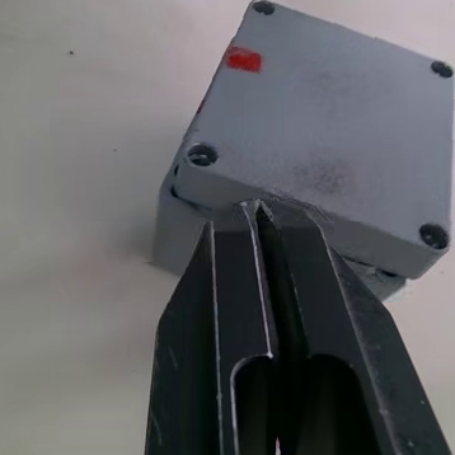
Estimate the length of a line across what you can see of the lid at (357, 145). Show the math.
Actual size: about 6.7 cm
Opposite edges: (208, 93), (450, 178)
Size in the image = sqrt((450 - 208)^2 + (178 - 93)^2) = 256 px
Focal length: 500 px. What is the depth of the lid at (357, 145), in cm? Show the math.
Depth = focal length * actual size / size in the image = 500 * 6.7 / 256 = 13.1 cm
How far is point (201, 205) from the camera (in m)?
0.131
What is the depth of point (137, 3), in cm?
24.2
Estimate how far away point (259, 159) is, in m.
0.123
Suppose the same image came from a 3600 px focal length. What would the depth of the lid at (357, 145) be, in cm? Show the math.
Depth = focal length * actual size / size in the image = 3600 * 6.7 / 256 = 94.2 cm
